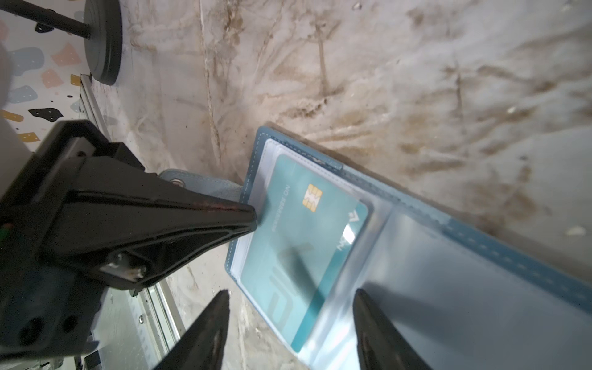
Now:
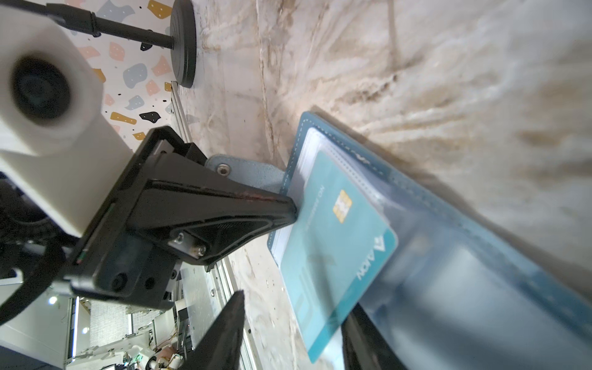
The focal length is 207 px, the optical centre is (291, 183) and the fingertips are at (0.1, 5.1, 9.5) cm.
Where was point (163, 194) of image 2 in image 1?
[96, 209]
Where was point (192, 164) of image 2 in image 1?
[134, 170]
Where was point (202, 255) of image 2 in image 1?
[142, 277]
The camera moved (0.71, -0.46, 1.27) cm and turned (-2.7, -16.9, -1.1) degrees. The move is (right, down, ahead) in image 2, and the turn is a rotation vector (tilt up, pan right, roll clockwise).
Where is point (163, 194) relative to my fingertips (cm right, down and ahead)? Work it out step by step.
Same point in image 1: (96, 209)
Lens distortion: small
With the camera's turn undone = (96, 209) rotated by (2.7, 16.9, 1.1) degrees = (188, 193)
Shift in x = 188 − 163 = 25 px
Pixels from centre = 188 − 291 = -103 px
Depth = (focal length × move right − pixels from centre × move ahead) ÷ shift = (207 × 0.71 − (-103) × 1.27) ÷ 25 = (146.97 − (-130.81)) ÷ 25 = 277.78 ÷ 25 = 11.1 cm
Right of the camera = (x − centre x) × depth ÷ focal length = (163 − 291) × 11.1 ÷ 207 = -6.9 cm
Down from the camera = (y − centre y) × depth ÷ focal length = (194 − 183) × 11.1 ÷ 207 = 0.6 cm
Offset = (right, down, depth) − fingertips = (-6.9, 0.6, 11.1) − (0.1, 5.1, 9.5) = (-7.0, -4.5, 1.6) cm
Between the fingers? no
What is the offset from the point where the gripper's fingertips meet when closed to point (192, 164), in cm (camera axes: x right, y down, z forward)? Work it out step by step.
Same point in image 1: (134, 170)
Lens distortion: small
With the camera's turn undone = (134, 170) rotated by (2.7, 16.9, 1.1) degrees = (214, 161)
Shift in x = 214 − 192 = 22 px
Pixels from centre = 214 − 291 = -77 px
Depth = (focal length × move right − pixels from centre × move ahead) ÷ shift = (207 × 0.71 − (-77) × 1.27) ÷ 22 = (146.97 − (-97.79)) ÷ 22 = 244.76 ÷ 22 = 11.1 cm
Right of the camera = (x − centre x) × depth ÷ focal length = (192 − 291) × 11.1 ÷ 207 = -5.3 cm
Down from the camera = (y − centre y) × depth ÷ focal length = (164 − 183) × 11.1 ÷ 207 = -1.0 cm
Offset = (right, down, depth) − fingertips = (-5.3, -1.0, 11.1) − (0.1, 5.1, 9.5) = (-5.4, -6.1, 1.6) cm
Between the fingers? no
